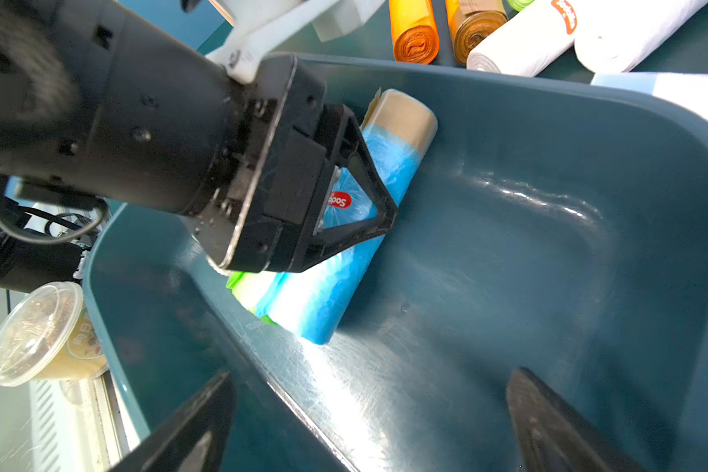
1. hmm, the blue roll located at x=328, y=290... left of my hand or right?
I'd say left.
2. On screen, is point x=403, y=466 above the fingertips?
No.
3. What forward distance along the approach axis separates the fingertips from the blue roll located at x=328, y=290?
Roughly 7.5 cm.
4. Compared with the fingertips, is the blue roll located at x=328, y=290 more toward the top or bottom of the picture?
The blue roll located at x=328, y=290 is nearer the top of the picture than the fingertips.
